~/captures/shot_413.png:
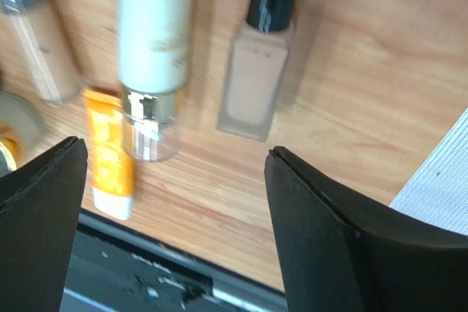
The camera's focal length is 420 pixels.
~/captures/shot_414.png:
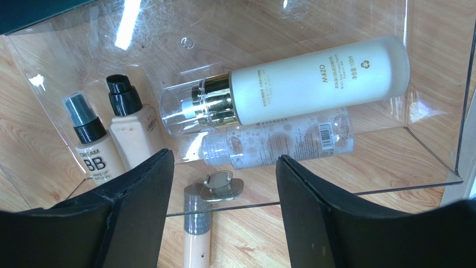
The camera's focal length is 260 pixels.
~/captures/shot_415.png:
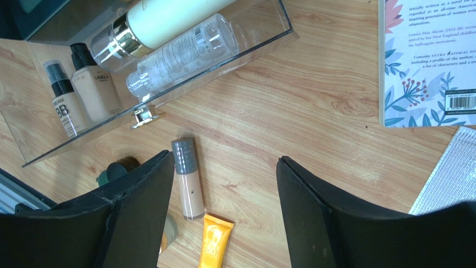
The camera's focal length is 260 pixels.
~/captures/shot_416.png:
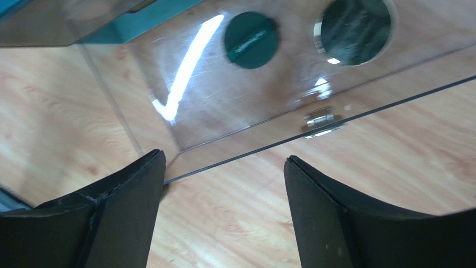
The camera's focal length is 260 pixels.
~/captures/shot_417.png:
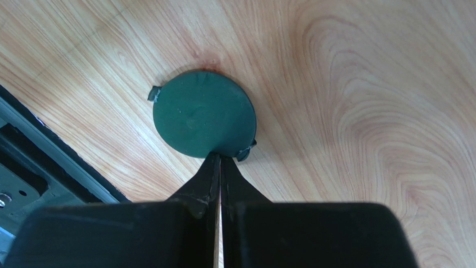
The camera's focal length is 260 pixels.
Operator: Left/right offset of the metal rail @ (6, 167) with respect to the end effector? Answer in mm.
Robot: Left by 152 mm.
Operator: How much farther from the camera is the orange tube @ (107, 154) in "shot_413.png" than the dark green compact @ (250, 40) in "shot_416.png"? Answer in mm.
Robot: 84 mm.
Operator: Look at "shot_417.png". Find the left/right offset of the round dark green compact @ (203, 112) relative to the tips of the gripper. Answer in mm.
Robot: Left by 10 mm.
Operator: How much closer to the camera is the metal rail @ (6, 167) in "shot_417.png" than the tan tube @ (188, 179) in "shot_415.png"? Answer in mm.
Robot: 182 mm.
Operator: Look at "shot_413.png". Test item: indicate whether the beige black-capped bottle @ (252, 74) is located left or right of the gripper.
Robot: Right.
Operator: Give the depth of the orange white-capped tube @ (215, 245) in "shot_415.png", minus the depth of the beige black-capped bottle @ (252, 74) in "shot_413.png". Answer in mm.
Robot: 150 mm.
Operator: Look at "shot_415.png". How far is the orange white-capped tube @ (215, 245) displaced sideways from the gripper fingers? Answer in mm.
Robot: Left by 12 mm.
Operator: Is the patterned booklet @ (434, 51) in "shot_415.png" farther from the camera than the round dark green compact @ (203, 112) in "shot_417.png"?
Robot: Yes.
